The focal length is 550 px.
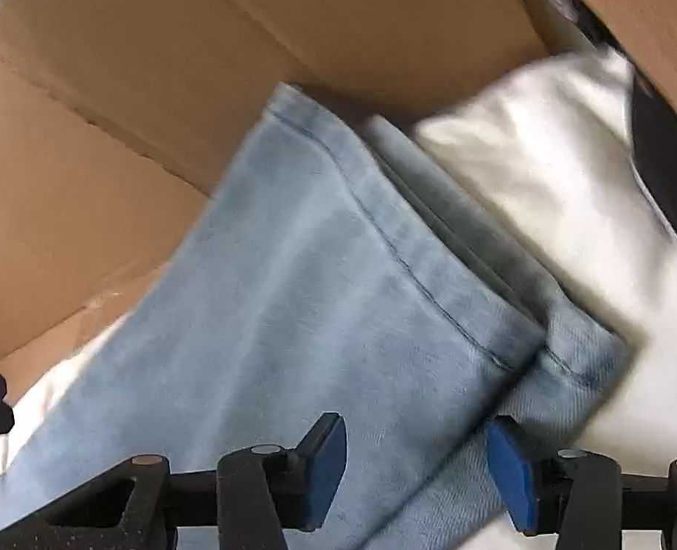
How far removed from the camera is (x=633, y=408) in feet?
0.446

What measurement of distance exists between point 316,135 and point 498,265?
0.372 feet

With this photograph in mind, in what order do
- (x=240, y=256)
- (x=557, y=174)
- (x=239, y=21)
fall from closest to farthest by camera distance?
(x=557, y=174) → (x=239, y=21) → (x=240, y=256)

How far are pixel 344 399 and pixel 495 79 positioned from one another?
0.164 meters

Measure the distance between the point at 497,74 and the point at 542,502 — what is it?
21.0cm

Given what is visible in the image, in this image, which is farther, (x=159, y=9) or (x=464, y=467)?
(x=159, y=9)

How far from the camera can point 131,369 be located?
1.000 ft

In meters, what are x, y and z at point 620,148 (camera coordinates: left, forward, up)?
(-0.102, 0.178, 0.048)

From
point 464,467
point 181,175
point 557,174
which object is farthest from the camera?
point 181,175

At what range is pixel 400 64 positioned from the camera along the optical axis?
9.54 inches

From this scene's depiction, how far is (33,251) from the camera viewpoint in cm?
43.0

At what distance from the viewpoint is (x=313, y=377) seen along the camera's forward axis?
0.208 m

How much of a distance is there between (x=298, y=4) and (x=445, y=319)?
0.148 metres

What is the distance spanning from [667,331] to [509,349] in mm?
48

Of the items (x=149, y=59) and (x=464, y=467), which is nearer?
(x=464, y=467)

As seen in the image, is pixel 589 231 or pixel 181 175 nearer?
pixel 589 231

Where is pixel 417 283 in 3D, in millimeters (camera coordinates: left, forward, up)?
(-26, 182, -3)

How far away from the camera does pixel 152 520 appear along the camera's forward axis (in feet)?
0.235

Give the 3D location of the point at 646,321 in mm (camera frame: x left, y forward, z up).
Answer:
(-91, 143, -13)

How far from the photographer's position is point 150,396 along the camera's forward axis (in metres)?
0.284

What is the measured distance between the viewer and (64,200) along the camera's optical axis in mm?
359

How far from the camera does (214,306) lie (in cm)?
27.3

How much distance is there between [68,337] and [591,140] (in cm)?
49.7
